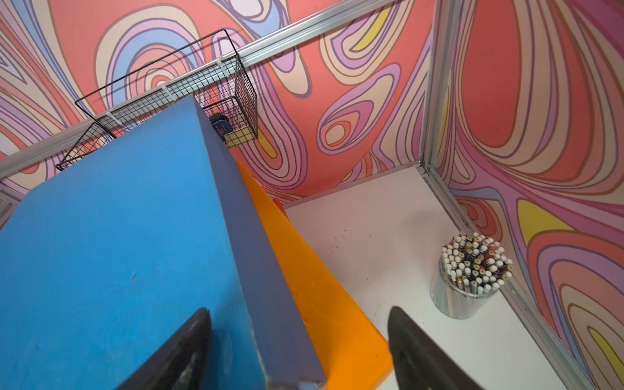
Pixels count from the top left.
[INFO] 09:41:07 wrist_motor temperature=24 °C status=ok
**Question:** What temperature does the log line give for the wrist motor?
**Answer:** 24 °C

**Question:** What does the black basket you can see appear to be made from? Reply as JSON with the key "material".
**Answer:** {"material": "metal wire"}

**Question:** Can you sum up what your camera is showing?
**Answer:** A big blue box-like object and an orange one stand near a white surface with a container of thin sticks, against walls with a swirling colourful pattern.

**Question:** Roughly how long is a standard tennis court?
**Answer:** A standard tennis court is about 23.8 metres long.

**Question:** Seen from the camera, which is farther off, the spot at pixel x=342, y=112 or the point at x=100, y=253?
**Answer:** the spot at pixel x=342, y=112

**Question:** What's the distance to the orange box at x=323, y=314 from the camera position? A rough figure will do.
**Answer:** about 20 cm

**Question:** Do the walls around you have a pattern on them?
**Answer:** Yes, they do.

